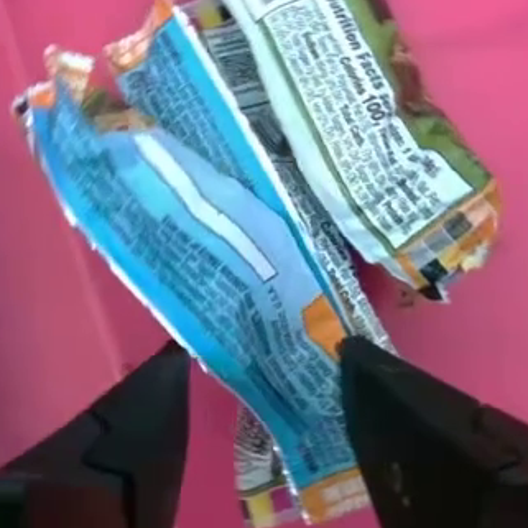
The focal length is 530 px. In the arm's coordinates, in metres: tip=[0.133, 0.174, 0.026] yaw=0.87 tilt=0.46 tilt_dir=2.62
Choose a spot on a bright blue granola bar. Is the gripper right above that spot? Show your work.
Bright blue granola bar: at (175, 208)
Going straight down, the gripper lands at: (260, 355)
Gap right in the picture: about -0.017 m
Gap up in the picture: about 0.030 m
Picture right, in the arm's axes = (cos(yaw), sin(yaw)) = (cos(0.87), sin(0.87)) = (0.645, 0.764)
Picture up, in the arm's axes = (-sin(yaw), cos(yaw)) = (-0.764, 0.645)
Move = gap right * picture right + gap up * picture up = -0.017 * (0.645, 0.764) + 0.030 * (-0.764, 0.645) = (-0.034, 0.006) m
Target = tip + move = (0.133, 0.174) + (-0.034, 0.006) = (0.099, 0.180) m
Distance to move = sqrt((-0.034)^2 + 0.006^2) = 0.035 m
Lined up (within 0.02 m)? 0.035 >= 0.02, so no
